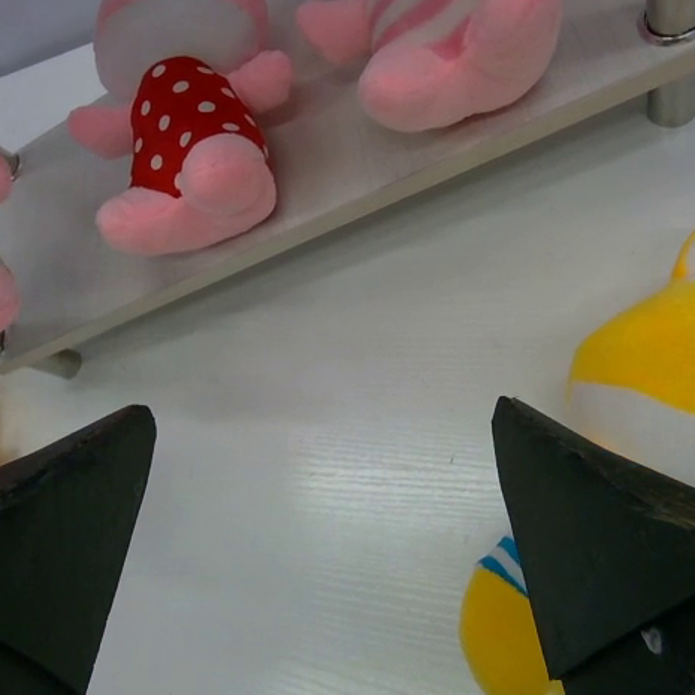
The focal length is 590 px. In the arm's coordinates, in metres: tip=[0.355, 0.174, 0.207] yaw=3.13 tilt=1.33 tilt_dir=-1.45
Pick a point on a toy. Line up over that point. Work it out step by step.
Toy: at (187, 73)
Going straight down, the gripper lands at: (505, 511)
Offset right in the picture ≈ -0.100 m
Offset up in the picture ≈ 0.208 m
Picture right, in the arm's axes = (cos(yaw), sin(yaw)) = (cos(3.13), sin(3.13)) = (-1.000, 0.012)
Picture up, in the arm's axes = (-sin(yaw), cos(yaw)) = (-0.012, -1.000)
Move = offset right × picture right + offset up × picture up = -0.100 × (-1.000, 0.012) + 0.208 × (-0.012, -1.000) = (0.098, -0.209) m
Goal = tip + move = (0.355, 0.174) + (0.098, -0.209) = (0.453, -0.035) m
Length of the move = √(0.098² + (-0.209)²) = 0.231 m
Lined up before the move (within 0.02 m)? 0.231 ≥ 0.02, so no
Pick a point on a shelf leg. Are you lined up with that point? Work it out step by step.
Shelf leg: at (679, 3)
Going straight down, the gripper lands at: (505, 511)
Offset right in the picture ≈ 0.123 m
Offset up in the picture ≈ 0.190 m
Picture right, in the arm's axes = (cos(yaw), sin(yaw)) = (cos(3.13), sin(3.13)) = (-1.000, 0.012)
Picture up, in the arm's axes = (-sin(yaw), cos(yaw)) = (-0.012, -1.000)
Move = offset right × picture right + offset up × picture up = 0.123 × (-1.000, 0.012) + 0.190 × (-0.012, -1.000) = (-0.125, -0.189) m
Goal = tip + move = (0.355, 0.174) + (-0.125, -0.189) = (0.230, -0.015) m
Length of the move = √((-0.125)² + (-0.189)²) = 0.227 m
Lined up (within 0.02 m)? 0.227 ≥ 0.02, so no
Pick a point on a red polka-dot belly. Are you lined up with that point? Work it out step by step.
Red polka-dot belly: at (184, 105)
Going straight down, the gripper lands at: (505, 511)
Offset right in the picture ≈ -0.100 m
Offset up in the picture ≈ 0.187 m
Picture right, in the arm's axes = (cos(yaw), sin(yaw)) = (cos(3.13), sin(3.13)) = (-1.000, 0.012)
Picture up, in the arm's axes = (-sin(yaw), cos(yaw)) = (-0.012, -1.000)
Move = offset right × picture right + offset up × picture up = -0.100 × (-1.000, 0.012) + 0.187 × (-0.012, -1.000) = (0.098, -0.188) m
Goal = tip + move = (0.355, 0.174) + (0.098, -0.188) = (0.453, -0.014) m
Length of the move = √(0.098² + (-0.188)²) = 0.212 m
Lined up (within 0.02 m)? 0.212 ≥ 0.02, so no
